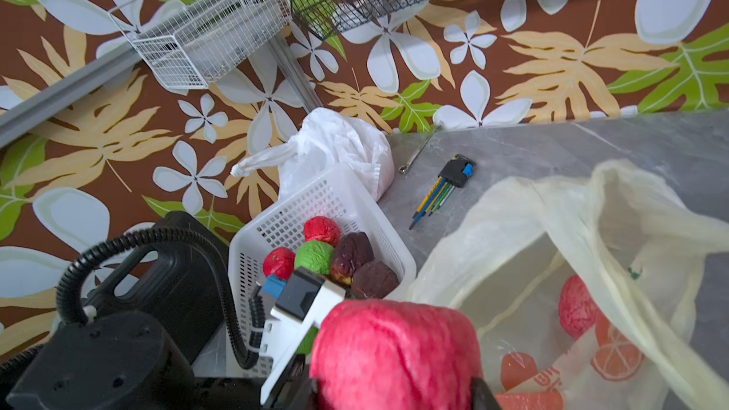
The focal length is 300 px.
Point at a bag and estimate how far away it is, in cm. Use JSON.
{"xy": [334, 139], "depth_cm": 58.4}
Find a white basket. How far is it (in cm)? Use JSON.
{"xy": [198, 44], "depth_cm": 49.6}
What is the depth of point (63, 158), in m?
0.501
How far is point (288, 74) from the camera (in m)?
0.812
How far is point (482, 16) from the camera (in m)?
0.525
